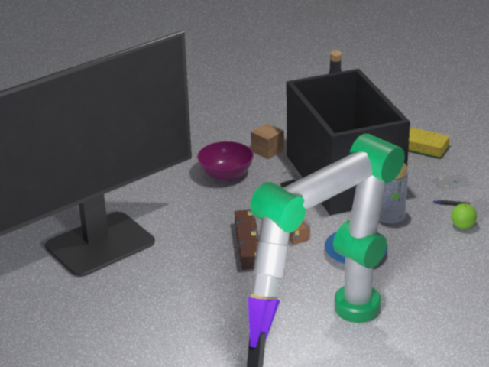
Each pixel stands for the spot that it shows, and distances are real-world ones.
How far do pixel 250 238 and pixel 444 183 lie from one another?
1.831ft

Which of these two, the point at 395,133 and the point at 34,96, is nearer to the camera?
the point at 34,96

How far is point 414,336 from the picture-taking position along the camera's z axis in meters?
2.242

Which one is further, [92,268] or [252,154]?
[252,154]

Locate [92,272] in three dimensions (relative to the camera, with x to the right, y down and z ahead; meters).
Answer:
(-0.342, 0.201, 2.449)

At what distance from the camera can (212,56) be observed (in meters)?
3.375

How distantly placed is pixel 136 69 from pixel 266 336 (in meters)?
0.674

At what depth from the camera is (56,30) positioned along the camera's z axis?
3571 millimetres

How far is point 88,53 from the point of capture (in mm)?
3414

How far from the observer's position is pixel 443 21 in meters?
3.561

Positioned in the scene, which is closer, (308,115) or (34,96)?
(34,96)

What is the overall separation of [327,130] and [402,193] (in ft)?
0.751

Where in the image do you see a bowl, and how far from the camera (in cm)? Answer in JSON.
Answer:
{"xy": [225, 160], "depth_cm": 282.6}

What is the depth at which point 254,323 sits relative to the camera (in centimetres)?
206.3

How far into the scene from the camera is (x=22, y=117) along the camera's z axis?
2.254 meters

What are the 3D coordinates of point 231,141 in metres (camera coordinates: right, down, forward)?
(-0.035, -0.108, 2.820)

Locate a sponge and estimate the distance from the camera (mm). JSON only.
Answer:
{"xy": [428, 143], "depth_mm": 2830}

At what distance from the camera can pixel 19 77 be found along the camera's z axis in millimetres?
3286

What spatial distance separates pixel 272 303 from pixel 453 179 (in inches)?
32.71
